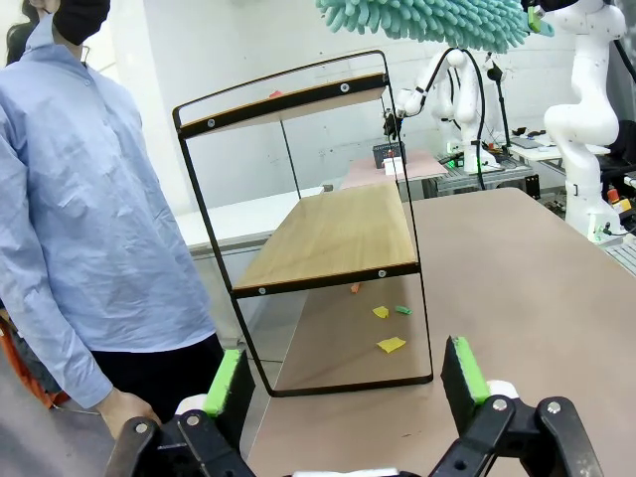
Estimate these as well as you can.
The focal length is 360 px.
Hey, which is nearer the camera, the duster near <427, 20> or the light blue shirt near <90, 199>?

Going with the duster.

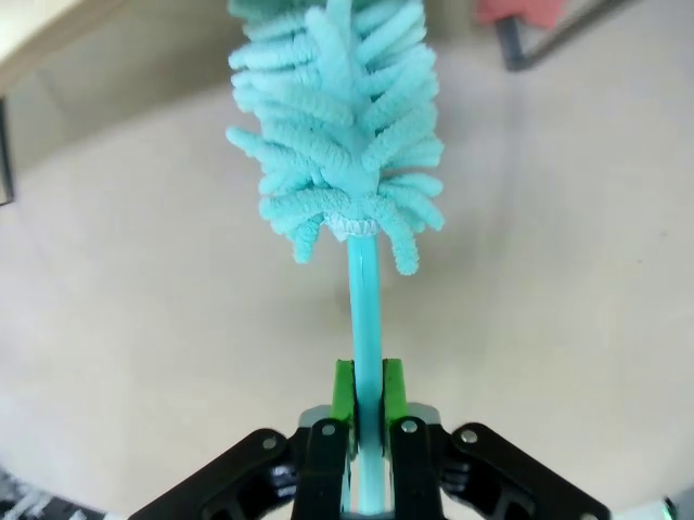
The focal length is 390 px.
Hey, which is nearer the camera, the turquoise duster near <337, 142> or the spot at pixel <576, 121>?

Going with the turquoise duster near <337, 142>.

